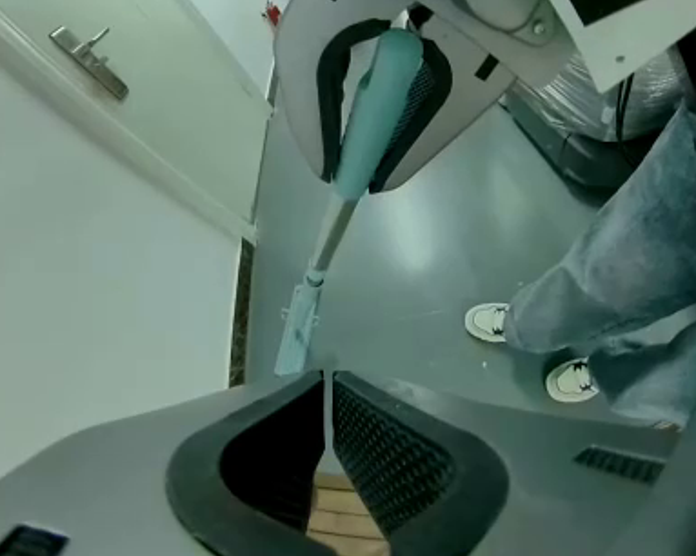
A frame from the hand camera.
At what distance from the camera does the point at x=447, y=158 appear in inches?
Looks like 47.1 in.
Check: the point at x=204, y=73 nearer than 30 in to camera?
No.
Give me the range from the camera to the point at x=157, y=333. I need it in inches.
Its depth is about 33.5 in.
I'd like the distance from the camera to the point at x=137, y=80. I need it in inches.
Looks like 31.5 in.
What's the extra depth of the point at x=289, y=149 beyond the point at x=564, y=249 in inches?
The point at x=289, y=149 is 29.8 in farther back.
What's the distance from my viewpoint to the point at x=378, y=188 in inches?
Maybe 6.2 in.
If I drew a straight line from the point at x=157, y=333 to the point at x=137, y=80, how long would it be in inches?
Best guess: 42.1 in.
